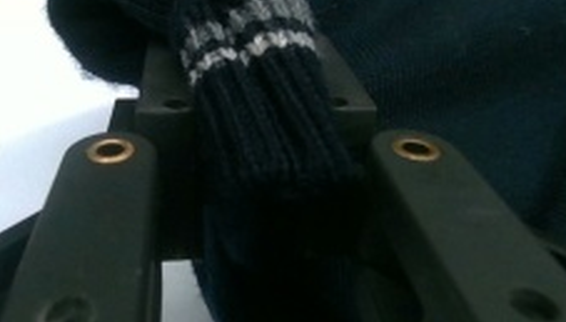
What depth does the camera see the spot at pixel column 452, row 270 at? 6.1 cm
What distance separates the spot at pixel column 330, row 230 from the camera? 9.0 cm
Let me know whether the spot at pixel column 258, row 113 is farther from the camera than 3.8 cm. yes
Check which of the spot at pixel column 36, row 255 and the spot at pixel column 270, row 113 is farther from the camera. the spot at pixel column 270, row 113
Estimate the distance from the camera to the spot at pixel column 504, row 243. 6.6 cm
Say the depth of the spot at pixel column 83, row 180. 6.9 cm
